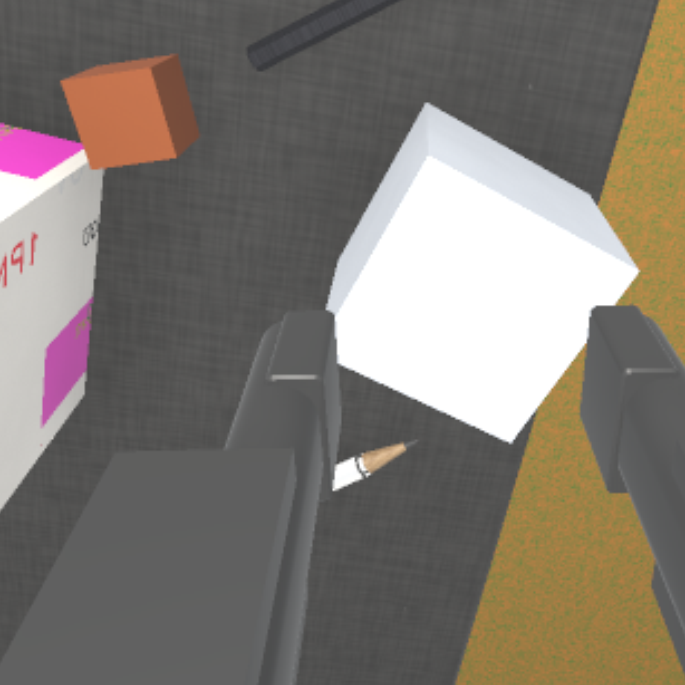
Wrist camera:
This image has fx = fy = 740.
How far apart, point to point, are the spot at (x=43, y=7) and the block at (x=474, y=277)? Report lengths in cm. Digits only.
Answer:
14.2
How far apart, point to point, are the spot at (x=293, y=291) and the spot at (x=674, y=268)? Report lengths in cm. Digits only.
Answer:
101.6
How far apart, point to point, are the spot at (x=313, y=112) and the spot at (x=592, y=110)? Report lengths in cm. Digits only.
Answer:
8.2
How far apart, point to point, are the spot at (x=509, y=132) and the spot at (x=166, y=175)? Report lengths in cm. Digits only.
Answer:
10.5
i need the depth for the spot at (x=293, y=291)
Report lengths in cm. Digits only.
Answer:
24.6
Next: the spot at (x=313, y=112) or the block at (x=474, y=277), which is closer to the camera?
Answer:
block at (x=474, y=277)
